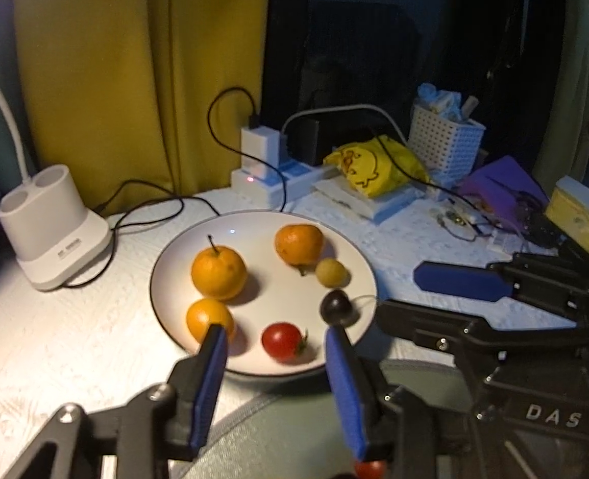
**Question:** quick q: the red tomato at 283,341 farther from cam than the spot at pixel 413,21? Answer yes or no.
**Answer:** no

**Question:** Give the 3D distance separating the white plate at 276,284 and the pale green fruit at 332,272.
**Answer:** roughly 4.8 cm

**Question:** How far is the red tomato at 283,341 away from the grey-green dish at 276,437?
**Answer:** roughly 6.1 cm

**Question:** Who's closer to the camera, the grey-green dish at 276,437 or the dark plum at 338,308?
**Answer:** the grey-green dish

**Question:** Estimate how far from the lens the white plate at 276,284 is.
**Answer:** roughly 25.9 cm

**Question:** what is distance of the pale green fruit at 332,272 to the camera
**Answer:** roughly 25.4 cm

